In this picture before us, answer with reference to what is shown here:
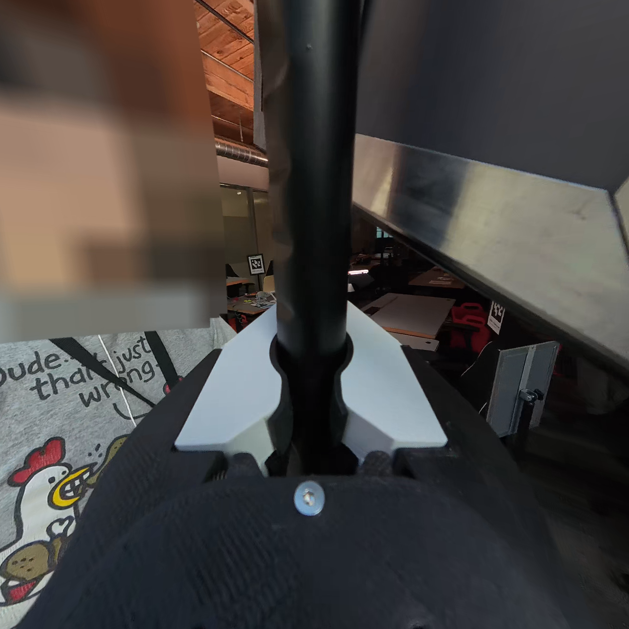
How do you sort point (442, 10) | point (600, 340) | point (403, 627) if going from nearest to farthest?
point (403, 627) < point (600, 340) < point (442, 10)

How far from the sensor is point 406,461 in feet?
0.197

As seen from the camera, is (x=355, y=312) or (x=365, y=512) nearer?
(x=365, y=512)

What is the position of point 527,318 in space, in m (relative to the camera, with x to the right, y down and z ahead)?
(0.052, 0.001, 0.064)

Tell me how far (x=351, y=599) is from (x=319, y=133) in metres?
0.087

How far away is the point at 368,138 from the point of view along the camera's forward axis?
11.7 centimetres

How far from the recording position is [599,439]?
186.0cm

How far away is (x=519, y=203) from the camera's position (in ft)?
0.210

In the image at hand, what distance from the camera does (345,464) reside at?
9.7cm

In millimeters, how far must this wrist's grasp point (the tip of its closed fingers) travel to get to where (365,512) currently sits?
116

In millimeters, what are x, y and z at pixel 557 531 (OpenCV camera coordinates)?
(1203, 1073, 1307)

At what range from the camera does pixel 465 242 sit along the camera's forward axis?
0.245 ft

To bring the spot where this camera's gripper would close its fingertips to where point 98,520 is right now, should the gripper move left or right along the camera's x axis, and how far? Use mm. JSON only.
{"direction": "left", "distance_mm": 40}

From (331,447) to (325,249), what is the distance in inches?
2.84

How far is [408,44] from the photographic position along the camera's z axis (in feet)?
0.326

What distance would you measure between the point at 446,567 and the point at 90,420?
0.392m

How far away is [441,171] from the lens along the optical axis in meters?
0.083

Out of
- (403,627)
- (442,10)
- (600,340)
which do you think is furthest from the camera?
(442,10)

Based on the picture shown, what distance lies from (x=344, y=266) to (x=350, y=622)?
2.75 inches

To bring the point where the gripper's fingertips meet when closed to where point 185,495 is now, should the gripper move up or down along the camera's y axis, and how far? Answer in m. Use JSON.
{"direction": "down", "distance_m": 0.048}

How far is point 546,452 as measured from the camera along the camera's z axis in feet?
5.796

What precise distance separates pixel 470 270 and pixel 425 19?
9.2cm

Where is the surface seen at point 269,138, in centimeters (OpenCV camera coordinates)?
(-1.1, -4.4, 6.6)

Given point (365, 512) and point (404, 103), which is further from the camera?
point (404, 103)

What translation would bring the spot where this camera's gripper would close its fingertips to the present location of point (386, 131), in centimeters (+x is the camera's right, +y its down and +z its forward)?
(3.1, -6.1, -4.6)

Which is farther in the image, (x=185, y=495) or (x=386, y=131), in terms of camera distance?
(x=386, y=131)

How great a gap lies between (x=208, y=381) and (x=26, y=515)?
1.048ft
